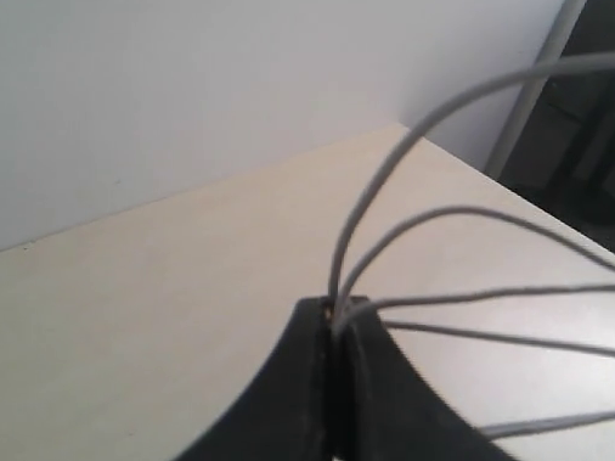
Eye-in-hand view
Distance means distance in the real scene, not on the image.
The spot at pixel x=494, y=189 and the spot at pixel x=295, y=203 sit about 343 millimeters from each other.
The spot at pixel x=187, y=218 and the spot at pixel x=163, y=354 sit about 201 millimeters from each other.
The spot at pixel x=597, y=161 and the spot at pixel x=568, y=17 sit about 1655 millimeters from each other.
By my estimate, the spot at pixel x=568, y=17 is 1262 millimeters from the camera.
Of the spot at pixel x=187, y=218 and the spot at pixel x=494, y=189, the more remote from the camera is the spot at pixel x=494, y=189.
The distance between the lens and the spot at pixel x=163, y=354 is 552 millimeters.
